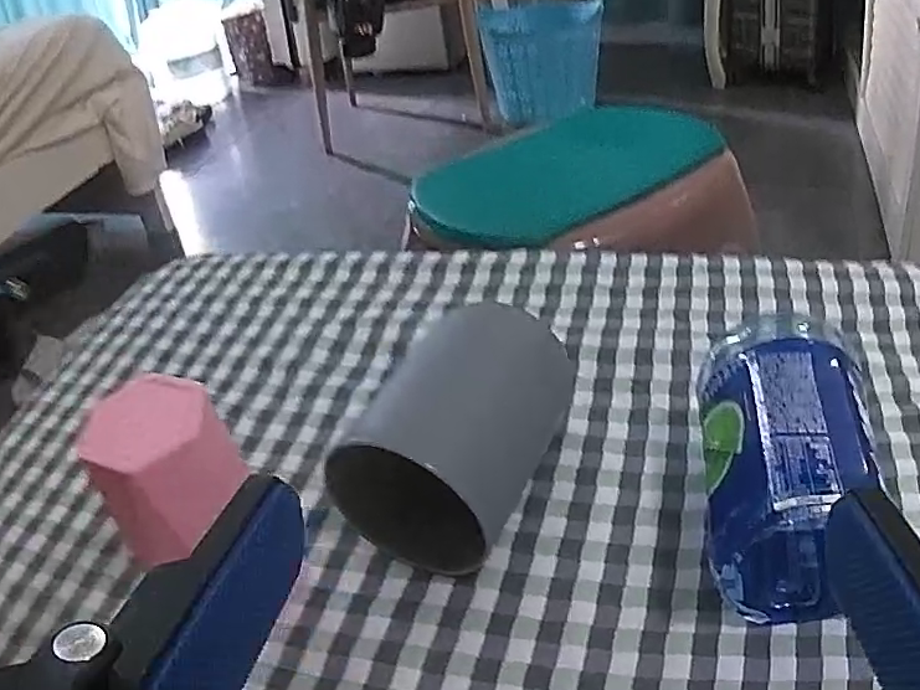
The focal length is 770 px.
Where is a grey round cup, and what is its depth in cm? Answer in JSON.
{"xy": [432, 425], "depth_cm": 26.6}
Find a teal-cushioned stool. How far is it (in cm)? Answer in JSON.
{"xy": [605, 179], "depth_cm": 68.5}
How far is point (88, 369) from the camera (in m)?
0.413
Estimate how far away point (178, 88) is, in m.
2.558
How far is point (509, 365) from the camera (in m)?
0.303
